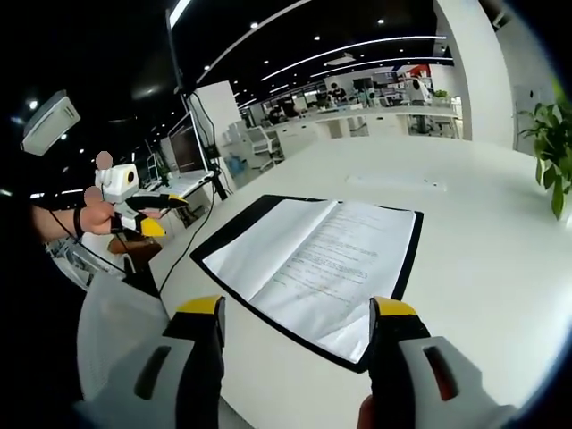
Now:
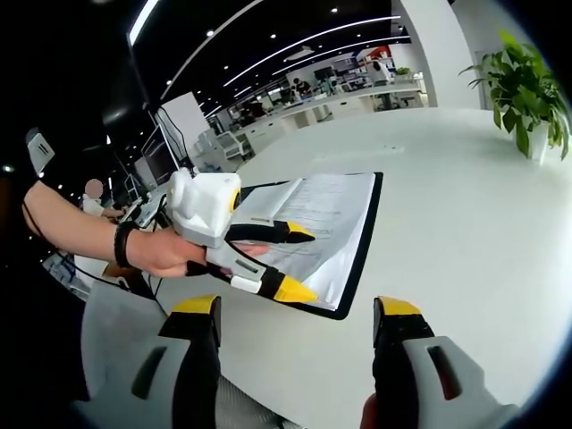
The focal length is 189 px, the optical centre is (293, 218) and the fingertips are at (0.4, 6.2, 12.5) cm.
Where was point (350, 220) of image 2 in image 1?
[387, 265]
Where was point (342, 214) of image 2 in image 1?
[379, 257]
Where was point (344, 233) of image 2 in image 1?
[379, 280]
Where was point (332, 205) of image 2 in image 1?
[369, 243]
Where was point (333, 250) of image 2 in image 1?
[365, 299]
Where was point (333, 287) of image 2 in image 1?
[360, 345]
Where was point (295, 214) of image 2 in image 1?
[327, 245]
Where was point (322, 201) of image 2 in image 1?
[358, 236]
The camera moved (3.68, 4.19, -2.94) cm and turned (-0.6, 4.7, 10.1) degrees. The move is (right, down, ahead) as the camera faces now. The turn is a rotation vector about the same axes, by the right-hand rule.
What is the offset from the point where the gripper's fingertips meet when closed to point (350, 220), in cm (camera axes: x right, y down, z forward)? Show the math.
Same point in image 1: (387, 265)
Lens distortion: too large to triangulate
Estimated depth ≈ 29.5 cm
Right of the camera ≈ 9.2 cm
Down from the camera ≈ 0.3 cm
From the fingertips = (right, down, depth) − fingertips = (9.2, 0.3, 29.5) − (0.4, 6.2, 12.5) = (8.8, -5.9, 17.0) cm
Between the fingers? no
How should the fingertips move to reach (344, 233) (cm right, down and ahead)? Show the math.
Same point in image 1: (379, 280)
Lens distortion: too large to triangulate
Estimated depth ≈ 27.6 cm
Right of the camera ≈ 7.7 cm
Down from the camera ≈ 2.3 cm
From the fingertips = (right, down, depth) − fingertips = (7.7, 2.3, 27.6) − (0.4, 6.2, 12.5) = (7.3, -3.9, 15.1) cm
Between the fingers? no
